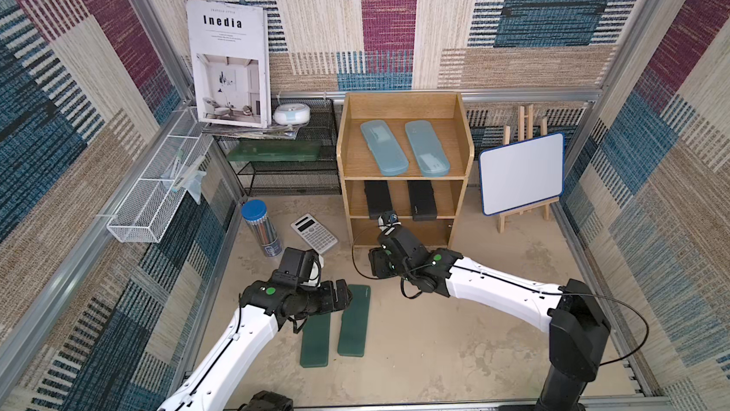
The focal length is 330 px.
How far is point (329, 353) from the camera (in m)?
0.86
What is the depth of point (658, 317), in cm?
80.3
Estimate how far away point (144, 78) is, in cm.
78.8
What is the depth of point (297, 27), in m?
0.82
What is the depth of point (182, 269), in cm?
91.9
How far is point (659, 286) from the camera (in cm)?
80.0
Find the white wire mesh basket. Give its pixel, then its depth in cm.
(145, 213), 71.9 cm
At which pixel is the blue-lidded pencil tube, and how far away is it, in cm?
(254, 212), 90.9 cm
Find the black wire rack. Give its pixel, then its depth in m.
(255, 177), 1.183 m
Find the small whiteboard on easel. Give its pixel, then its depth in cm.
(514, 176), 100.5 cm
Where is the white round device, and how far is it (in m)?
(288, 113), 0.885 m
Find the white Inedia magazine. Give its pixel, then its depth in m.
(231, 41), 0.772 m
